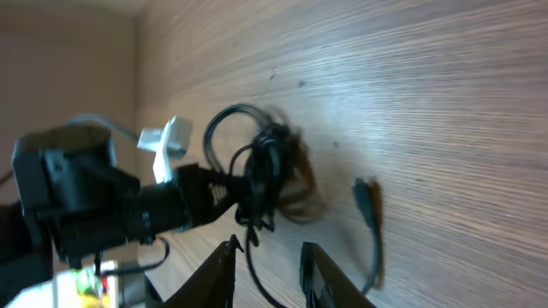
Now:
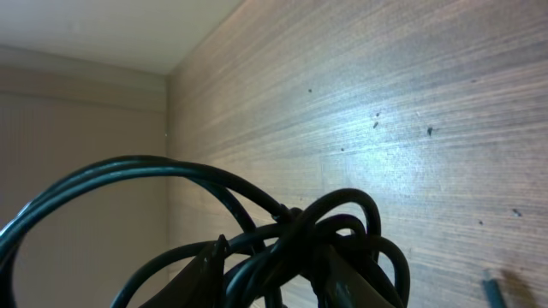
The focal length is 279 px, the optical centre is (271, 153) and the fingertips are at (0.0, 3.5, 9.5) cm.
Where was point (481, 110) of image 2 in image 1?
[328, 69]
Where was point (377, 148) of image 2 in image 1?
[271, 96]
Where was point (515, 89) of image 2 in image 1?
[345, 55]
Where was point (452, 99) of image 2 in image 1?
[315, 59]
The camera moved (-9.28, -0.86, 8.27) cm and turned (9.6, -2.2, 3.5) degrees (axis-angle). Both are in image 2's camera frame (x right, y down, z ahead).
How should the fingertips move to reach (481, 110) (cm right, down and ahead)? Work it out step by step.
In image 1: (328, 69)
Lens distortion: small
Corrected for the turn = (328, 69) rotated by (-9.6, 2.2, -3.5) degrees = (333, 114)
Disparity in x = 333 - 481 = -148 px
Pixels from centre = 333 - 271 = 62 px
Depth = (focal length · move right - pixels from centre · move ahead) / disparity = (279 · (-9.28) - 62 · 8.27) / (-148) = (-2589.12 - 512.74) / (-148) = -3101.86 / (-148) = 21.0 cm
Right of the camera ≈ 16.1 cm
Down from the camera ≈ -3.2 cm
From the fingertips = (right, down, depth) - fingertips = (16.1, -3.2, 21.0) - (0.0, 3.5, 9.5) = (16.1, -6.7, 11.5) cm
Is that point where the fingertips would close? no
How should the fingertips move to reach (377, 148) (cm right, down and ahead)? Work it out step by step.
In image 1: (271, 96)
Lens distortion: small
Corrected for the turn = (271, 96) rotated by (-9.6, 2.2, -3.5) degrees = (280, 143)
Disparity in x = 280 - 377 = -97 px
Pixels from centre = 280 - 271 = 9 px
Depth = (focal length · move right - pixels from centre · move ahead) / disparity = (279 · (-9.28) - 9 · 8.27) / (-97) = (-2589.12 - 74.43) / (-97) = -2663.55 / (-97) = 27.5 cm
Right of the camera = (x - centre x) · depth / focal length = (377 - 271) · 27.5 / 279 = 10.4 cm
Down from the camera = (y - centre y) · depth / focal length = (148 - 153) · 27.5 / 279 = -0.5 cm
From the fingertips = (right, down, depth) - fingertips = (10.4, -0.5, 27.5) - (0.0, 3.5, 9.5) = (10.4, -4.0, 18.0) cm
Is that point where the fingertips would close? no
